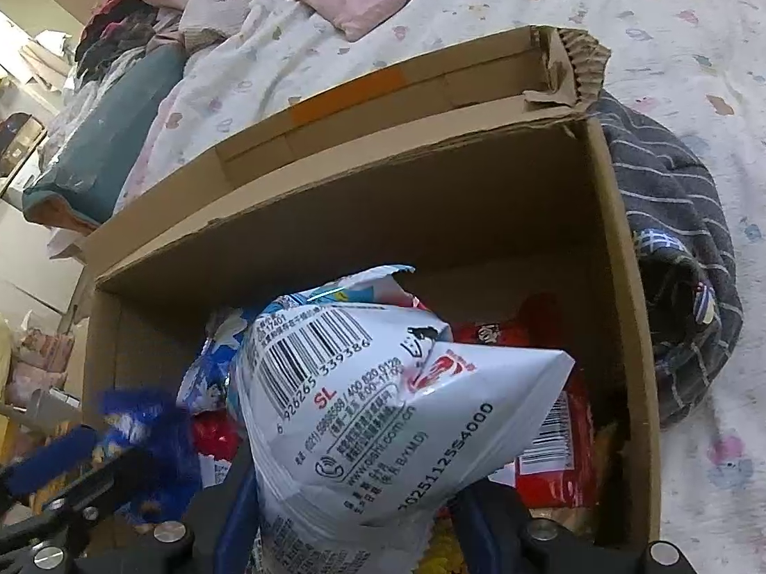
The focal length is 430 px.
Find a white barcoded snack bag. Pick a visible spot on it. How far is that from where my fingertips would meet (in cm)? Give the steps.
Where the fingertips would meet: pixel (356, 459), depth ~ 12.9 cm
White barcoded snack bag: pixel (372, 417), depth ~ 8.2 cm
Ahead = object depth - fingertip depth = 8.2 - 12.9 = -4.7 cm
Right of the fingertips ~ 0.3 cm
Down from the fingertips ~ -2.2 cm
Total distance = sqrt(ahead**2 + right**2 + down**2) = sqrt((-4.7)**2 + 0.3**2 + (-2.2)**2) = 5.2 cm
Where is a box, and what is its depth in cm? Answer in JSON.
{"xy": [500, 197], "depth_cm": 15.4}
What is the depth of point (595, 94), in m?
0.102
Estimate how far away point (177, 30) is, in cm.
63.0
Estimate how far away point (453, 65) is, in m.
0.247
